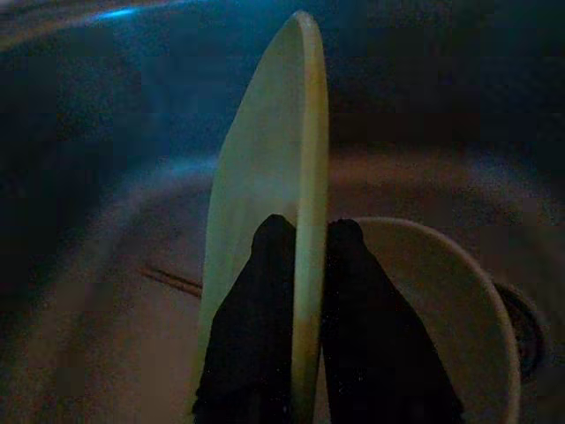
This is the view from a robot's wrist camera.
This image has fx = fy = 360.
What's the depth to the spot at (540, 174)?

292 mm

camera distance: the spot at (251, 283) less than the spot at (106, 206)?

Yep

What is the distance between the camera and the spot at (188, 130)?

355 mm

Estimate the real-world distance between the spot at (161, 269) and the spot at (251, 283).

278 mm

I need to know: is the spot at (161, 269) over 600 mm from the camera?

Nope

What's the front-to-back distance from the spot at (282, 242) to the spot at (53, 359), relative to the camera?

191 mm

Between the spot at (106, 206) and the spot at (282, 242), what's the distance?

320 mm

